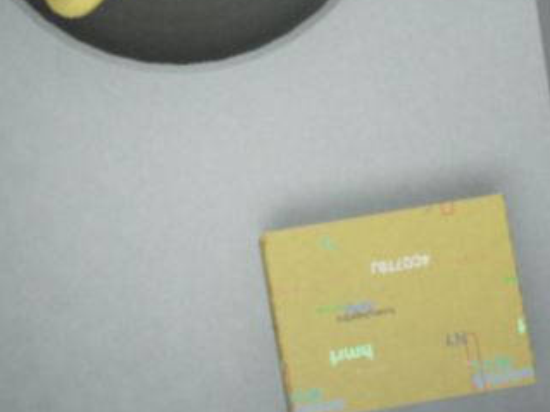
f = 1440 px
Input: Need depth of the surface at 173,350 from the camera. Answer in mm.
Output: 529 mm
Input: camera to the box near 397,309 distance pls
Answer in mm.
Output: 503 mm
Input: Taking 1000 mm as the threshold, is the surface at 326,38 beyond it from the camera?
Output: no
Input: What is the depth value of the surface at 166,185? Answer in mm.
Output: 526 mm
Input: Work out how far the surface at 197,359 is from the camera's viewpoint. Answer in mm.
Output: 529 mm
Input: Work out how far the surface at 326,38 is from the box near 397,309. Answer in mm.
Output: 103 mm
